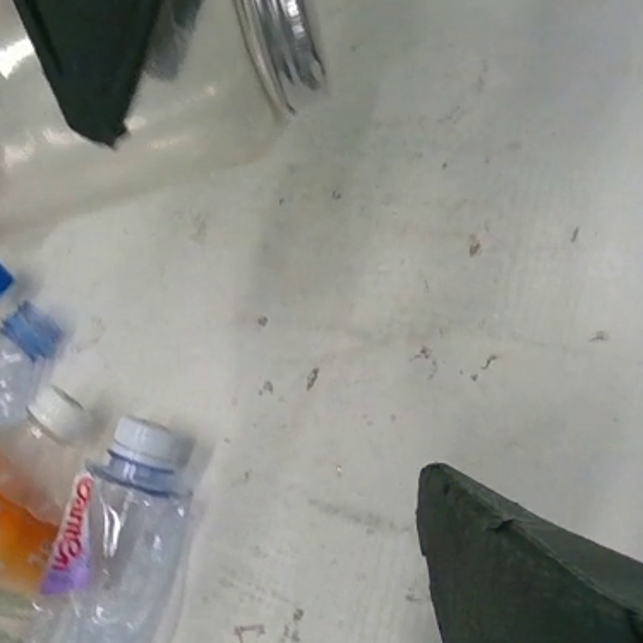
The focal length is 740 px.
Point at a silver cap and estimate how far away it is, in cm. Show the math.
Location: (282, 57)
Endpoints: (247, 45), (312, 29)
Apparent span = √((312 - 247)² + (45 - 29)²) = 67 px
True span ≈ 1.7 cm
Distance from the camera = focal length × true span / apparent span = 740 × 1.7 / 67 = 18.8 cm
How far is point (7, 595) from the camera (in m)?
0.345
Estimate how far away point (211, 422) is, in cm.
37.6
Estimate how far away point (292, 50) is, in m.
0.193
